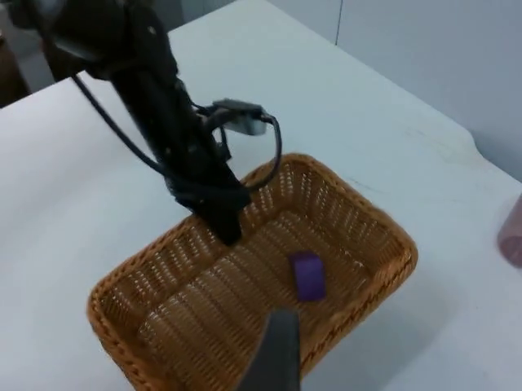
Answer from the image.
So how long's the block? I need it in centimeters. It measures roughly 5.8 cm.
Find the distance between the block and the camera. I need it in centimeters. That's 54.4 cm.
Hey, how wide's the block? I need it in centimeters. Approximately 3.3 cm.
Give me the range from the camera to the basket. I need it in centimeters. I'd estimate 52.6 cm.
